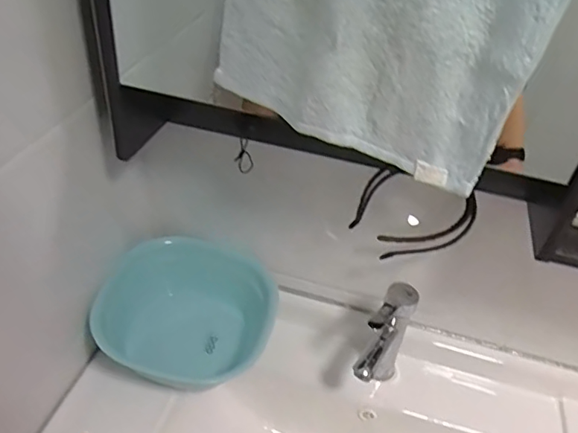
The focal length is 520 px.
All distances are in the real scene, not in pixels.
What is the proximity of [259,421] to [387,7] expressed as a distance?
0.588 m

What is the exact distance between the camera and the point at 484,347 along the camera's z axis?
77.2 cm

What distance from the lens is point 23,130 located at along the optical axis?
1.553ft

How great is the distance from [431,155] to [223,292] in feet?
1.405

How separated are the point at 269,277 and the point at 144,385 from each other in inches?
9.22

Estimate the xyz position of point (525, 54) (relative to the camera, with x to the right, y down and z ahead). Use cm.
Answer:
(18.2, -12.5, 39.8)

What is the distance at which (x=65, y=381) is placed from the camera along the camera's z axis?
0.667 meters

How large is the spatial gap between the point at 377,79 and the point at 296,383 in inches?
18.71

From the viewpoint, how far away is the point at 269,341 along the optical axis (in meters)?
0.754

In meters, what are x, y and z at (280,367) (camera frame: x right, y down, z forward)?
(-0.012, 0.219, 0.751)

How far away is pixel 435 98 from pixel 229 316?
475 millimetres

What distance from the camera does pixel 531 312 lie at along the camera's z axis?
0.755 m

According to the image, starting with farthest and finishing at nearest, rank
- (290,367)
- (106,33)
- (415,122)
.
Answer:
(290,367)
(106,33)
(415,122)

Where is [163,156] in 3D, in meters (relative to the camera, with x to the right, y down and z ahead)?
(-0.176, -0.084, 0.724)

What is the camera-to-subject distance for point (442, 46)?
16.53 inches

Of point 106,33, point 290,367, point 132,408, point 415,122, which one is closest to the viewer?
point 415,122

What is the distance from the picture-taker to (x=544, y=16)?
378 mm

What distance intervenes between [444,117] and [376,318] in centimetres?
27.6

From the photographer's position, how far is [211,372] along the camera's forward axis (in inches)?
29.10

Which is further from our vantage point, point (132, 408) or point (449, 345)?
point (449, 345)

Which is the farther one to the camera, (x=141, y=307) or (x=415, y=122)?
(x=141, y=307)

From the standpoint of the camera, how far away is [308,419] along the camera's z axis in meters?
0.760

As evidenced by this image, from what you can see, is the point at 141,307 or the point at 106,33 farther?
the point at 141,307
